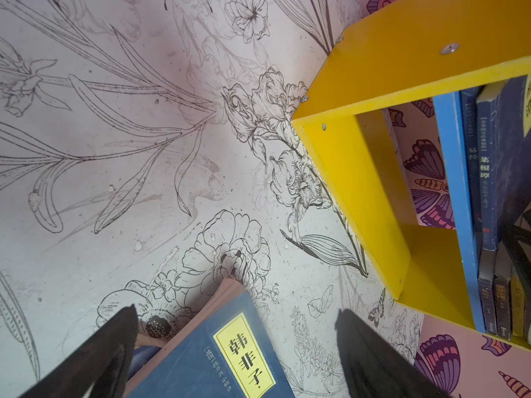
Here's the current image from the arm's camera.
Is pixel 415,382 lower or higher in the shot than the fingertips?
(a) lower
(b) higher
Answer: a
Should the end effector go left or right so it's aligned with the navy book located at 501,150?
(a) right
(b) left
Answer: a
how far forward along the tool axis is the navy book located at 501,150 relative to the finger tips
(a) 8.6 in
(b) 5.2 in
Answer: b
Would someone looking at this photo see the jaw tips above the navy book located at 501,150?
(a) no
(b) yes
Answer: a
